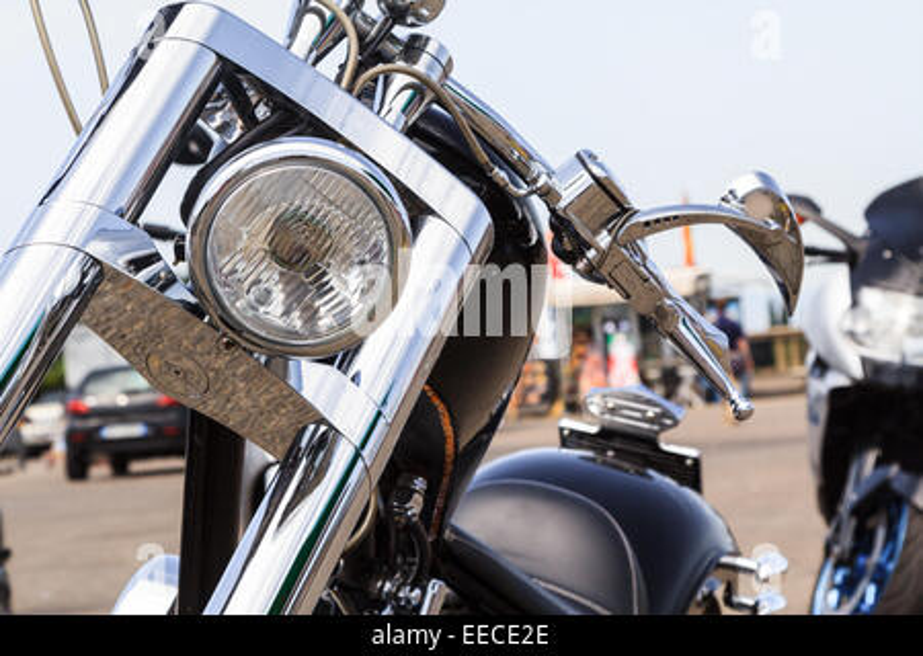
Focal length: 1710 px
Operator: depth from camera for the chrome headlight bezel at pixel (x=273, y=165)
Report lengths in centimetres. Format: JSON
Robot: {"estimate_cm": 139.9}
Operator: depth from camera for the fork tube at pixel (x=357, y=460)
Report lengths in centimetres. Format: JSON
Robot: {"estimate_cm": 142.8}
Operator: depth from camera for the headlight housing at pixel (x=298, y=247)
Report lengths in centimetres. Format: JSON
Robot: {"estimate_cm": 144.6}
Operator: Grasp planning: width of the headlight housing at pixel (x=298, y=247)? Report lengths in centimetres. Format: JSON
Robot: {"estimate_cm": 18.5}
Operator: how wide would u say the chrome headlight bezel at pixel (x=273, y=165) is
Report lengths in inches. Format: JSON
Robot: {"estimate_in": 7.2}
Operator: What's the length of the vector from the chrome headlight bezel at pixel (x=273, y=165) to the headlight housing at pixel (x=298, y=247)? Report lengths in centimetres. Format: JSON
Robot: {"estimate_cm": 8.2}
